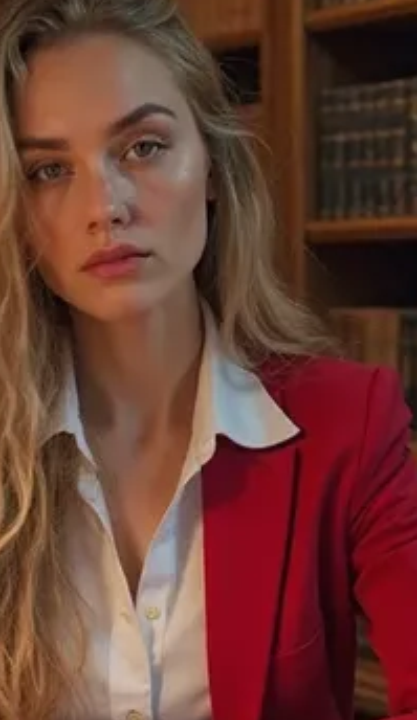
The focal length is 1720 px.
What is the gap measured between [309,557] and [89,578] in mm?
194

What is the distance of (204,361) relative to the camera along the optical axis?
5.32ft

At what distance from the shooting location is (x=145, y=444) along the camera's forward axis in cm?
162

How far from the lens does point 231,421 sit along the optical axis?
1.55m

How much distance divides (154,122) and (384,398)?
33 cm

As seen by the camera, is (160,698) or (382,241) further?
(382,241)

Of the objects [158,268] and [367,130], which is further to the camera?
[367,130]

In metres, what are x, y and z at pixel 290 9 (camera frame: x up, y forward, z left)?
(0.54, 2.68, -0.13)

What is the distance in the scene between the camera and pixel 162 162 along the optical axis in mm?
1551

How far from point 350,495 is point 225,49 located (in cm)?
152

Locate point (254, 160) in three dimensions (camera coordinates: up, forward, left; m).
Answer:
(0.20, 1.70, -0.04)

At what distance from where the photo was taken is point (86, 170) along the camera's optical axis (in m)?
1.53

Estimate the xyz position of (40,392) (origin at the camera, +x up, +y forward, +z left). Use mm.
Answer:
(-30, 1589, 155)

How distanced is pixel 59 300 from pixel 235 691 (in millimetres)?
427

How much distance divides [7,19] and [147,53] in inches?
5.4

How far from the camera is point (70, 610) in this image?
1.48m

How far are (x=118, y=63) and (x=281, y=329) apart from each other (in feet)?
1.02

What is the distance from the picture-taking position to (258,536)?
1517 millimetres

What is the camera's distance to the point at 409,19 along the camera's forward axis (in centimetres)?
264

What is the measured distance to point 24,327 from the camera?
1.58 m
